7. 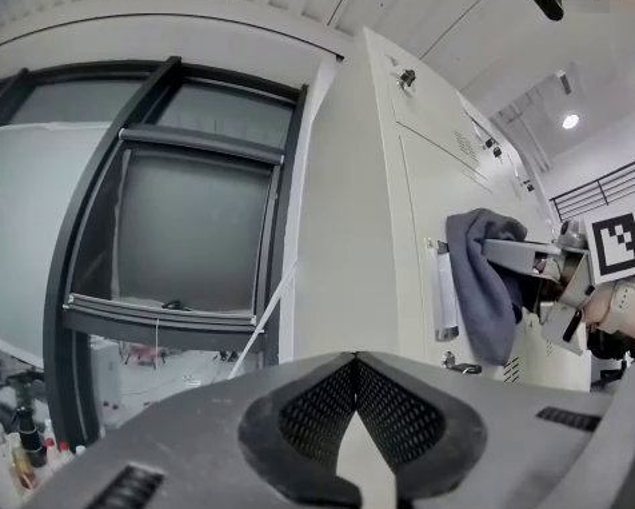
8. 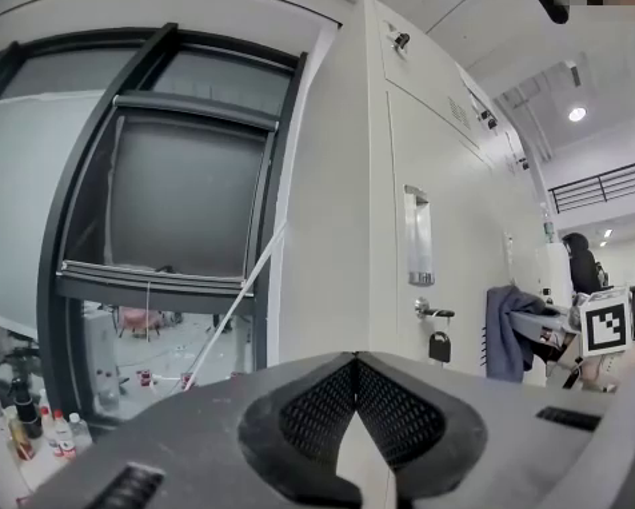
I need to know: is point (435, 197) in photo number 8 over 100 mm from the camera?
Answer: yes
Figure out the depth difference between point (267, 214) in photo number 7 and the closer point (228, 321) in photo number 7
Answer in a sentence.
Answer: That's about 177 mm.
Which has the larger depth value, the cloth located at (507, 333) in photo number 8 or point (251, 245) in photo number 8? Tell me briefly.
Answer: Point (251, 245) in photo number 8, by depth.
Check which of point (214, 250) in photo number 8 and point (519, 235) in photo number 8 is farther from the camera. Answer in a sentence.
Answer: I think point (214, 250) in photo number 8.
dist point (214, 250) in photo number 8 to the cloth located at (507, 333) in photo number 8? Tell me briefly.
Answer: Best guess: 990 mm.
